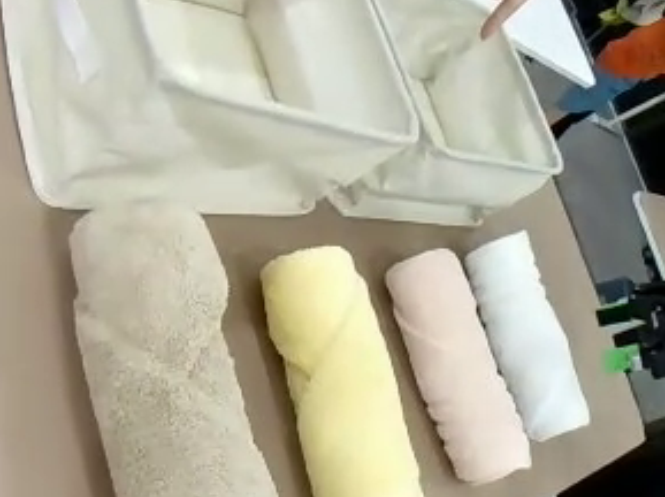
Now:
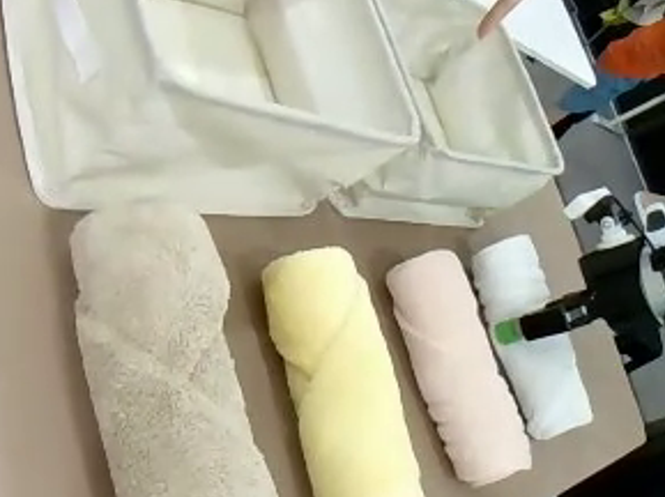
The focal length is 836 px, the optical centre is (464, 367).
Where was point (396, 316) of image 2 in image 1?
[395, 315]
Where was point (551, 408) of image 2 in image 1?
[548, 407]
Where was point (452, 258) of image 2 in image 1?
[451, 257]
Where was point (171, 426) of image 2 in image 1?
[170, 425]
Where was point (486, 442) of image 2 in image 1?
[486, 441]
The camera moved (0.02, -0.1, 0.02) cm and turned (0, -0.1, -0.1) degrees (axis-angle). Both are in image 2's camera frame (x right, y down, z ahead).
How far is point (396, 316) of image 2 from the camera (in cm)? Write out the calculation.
Same point in image 1: (395, 315)
Lens distortion: small
With the camera's turn undone = (395, 315) rotated by (0, 0.1, 0.1) degrees = (397, 315)
Disparity in x = 397 − 396 = 1 px, too small to triangulate
Estimated depth ≈ 76.6 cm
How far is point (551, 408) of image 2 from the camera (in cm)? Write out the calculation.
Same point in image 1: (548, 407)
Lens distortion: small
With the camera's turn undone = (548, 407) rotated by (0, 0.1, 0.1) degrees = (549, 407)
Disparity in x = 549 − 551 = -2 px, too small to triangulate
Estimated depth ≈ 87.4 cm
